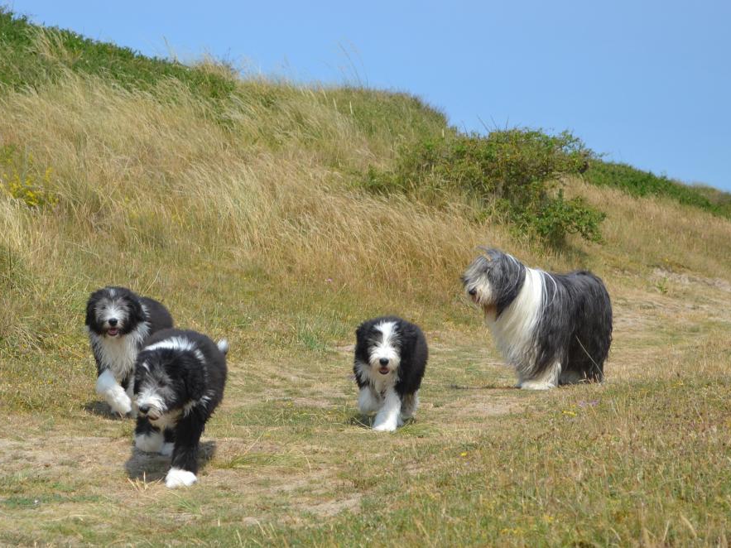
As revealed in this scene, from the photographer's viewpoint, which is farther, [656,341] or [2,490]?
[656,341]

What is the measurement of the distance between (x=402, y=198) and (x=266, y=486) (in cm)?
1278

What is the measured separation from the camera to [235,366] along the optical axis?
1172 cm

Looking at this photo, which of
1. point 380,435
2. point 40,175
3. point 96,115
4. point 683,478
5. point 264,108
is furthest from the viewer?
point 264,108

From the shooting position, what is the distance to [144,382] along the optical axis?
6694 mm

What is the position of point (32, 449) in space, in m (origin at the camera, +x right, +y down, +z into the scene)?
(-2.58, 1.36, 7.74)

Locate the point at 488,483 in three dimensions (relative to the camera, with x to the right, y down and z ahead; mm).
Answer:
(716, 1224, 5945)

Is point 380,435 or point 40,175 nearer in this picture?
point 380,435

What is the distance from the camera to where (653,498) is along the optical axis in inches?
199

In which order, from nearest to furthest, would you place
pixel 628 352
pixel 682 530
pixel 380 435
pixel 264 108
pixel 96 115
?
pixel 682 530 < pixel 380 435 < pixel 628 352 < pixel 96 115 < pixel 264 108

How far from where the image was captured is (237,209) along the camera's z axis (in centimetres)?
1736

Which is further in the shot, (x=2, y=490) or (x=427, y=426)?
(x=427, y=426)

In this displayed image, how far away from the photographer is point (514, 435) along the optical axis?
7352 millimetres

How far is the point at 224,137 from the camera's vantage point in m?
21.6

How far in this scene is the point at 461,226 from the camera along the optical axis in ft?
61.5

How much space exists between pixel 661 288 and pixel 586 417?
14.1m

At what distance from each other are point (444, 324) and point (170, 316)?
676cm

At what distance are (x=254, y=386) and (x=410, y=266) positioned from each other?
21.0 feet

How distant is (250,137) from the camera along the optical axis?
22179 millimetres

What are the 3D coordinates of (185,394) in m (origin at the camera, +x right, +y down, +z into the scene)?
(-1.22, 0.82, 6.80)

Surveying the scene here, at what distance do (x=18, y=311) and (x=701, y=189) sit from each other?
28853mm

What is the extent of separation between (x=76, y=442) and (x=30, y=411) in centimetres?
120

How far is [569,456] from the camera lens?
632 centimetres
